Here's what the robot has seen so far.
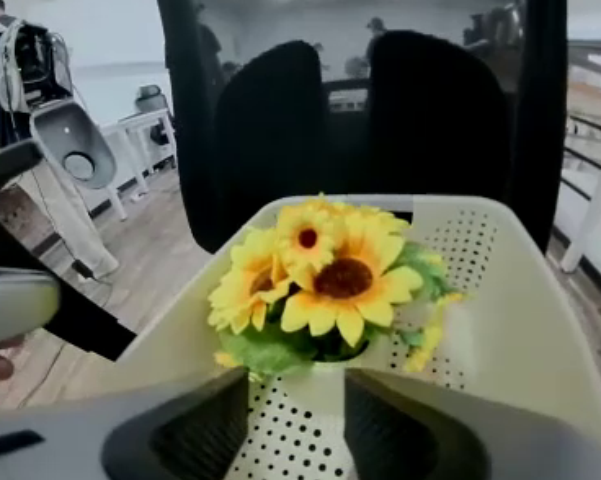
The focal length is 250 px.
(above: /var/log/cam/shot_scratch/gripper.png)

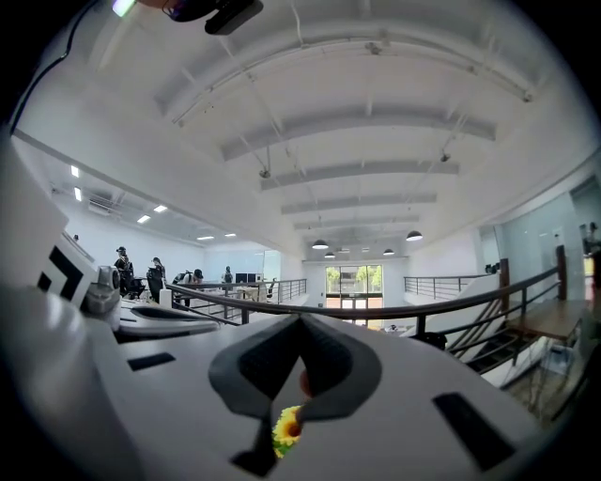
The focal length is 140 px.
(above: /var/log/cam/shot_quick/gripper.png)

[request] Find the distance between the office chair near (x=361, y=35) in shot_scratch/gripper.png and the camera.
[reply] Around 19.6 cm
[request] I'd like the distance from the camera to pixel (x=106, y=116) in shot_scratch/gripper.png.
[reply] Around 212.3 cm
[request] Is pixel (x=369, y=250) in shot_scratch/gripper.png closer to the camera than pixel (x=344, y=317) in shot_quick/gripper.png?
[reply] Yes
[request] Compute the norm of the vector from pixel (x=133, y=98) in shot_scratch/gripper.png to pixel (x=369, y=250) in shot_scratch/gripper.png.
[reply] Around 357.4 cm
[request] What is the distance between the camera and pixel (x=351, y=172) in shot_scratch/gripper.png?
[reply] Around 25.4 cm
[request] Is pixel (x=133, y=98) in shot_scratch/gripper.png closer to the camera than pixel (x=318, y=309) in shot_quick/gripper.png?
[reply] No
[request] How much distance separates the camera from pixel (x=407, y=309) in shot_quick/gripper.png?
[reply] Around 77.5 cm
